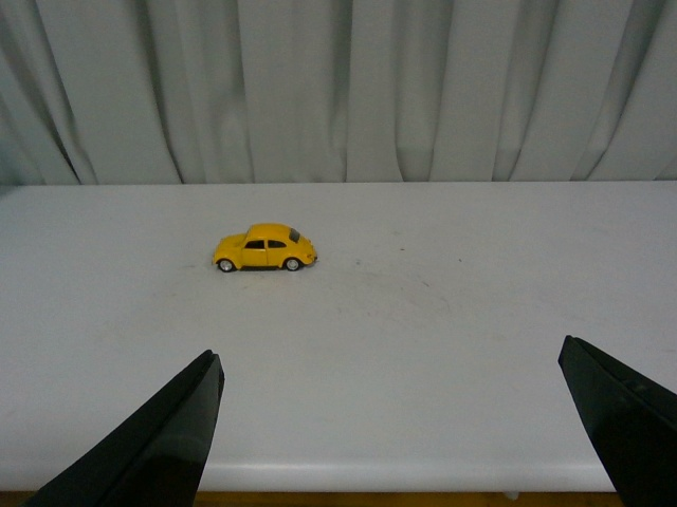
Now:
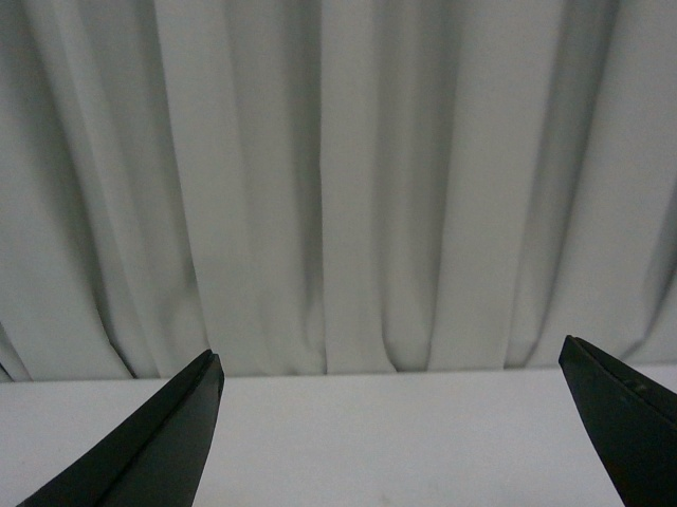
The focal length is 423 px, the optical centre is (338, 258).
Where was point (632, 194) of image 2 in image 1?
out of view
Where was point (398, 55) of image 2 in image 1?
out of view
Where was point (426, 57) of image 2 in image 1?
out of view
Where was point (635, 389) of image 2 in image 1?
on the gripper
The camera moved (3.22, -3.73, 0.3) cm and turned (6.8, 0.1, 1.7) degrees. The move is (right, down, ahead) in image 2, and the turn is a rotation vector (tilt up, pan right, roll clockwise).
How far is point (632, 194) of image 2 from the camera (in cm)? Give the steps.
Same point in image 1: out of view, so can't triangulate
Estimated depth ~ 41.7 cm
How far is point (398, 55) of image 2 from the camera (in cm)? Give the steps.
Same point in image 1: out of view, so can't triangulate
Estimated depth ~ 37.3 cm
